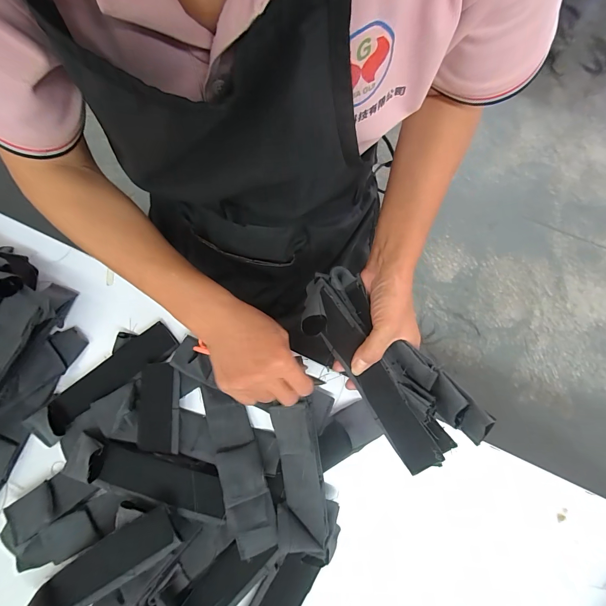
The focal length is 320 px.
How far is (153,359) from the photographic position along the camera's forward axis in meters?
0.408

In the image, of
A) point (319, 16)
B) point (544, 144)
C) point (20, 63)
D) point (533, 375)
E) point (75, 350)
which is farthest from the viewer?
point (544, 144)

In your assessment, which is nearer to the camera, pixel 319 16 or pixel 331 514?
pixel 319 16

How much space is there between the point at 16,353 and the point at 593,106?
2.218 metres

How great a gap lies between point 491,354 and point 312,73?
4.083ft

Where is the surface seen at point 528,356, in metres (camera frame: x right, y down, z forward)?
(0.823, 0.193, 1.176)

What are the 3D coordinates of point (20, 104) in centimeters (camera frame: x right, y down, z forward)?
(-19.3, -13.6, 22.0)

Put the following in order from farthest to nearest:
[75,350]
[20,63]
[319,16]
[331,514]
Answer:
[75,350], [331,514], [20,63], [319,16]

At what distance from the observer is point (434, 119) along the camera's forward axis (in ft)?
0.992

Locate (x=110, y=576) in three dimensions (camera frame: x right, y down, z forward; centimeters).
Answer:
(-19.6, 27.8, 32.8)

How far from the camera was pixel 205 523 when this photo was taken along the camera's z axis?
13.72 inches

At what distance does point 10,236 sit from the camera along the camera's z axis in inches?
17.76

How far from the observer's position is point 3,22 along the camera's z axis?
0.183 m

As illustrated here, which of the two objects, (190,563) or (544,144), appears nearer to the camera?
(190,563)

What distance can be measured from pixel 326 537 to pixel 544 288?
50.86 inches

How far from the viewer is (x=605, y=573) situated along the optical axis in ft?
1.186

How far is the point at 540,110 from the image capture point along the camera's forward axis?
4.688 feet

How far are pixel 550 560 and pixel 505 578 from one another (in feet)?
0.177

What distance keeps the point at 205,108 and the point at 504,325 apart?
4.379ft

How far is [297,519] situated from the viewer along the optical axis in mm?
339

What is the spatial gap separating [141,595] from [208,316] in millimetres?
289

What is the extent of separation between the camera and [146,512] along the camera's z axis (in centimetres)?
33.4

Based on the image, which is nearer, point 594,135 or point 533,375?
point 533,375
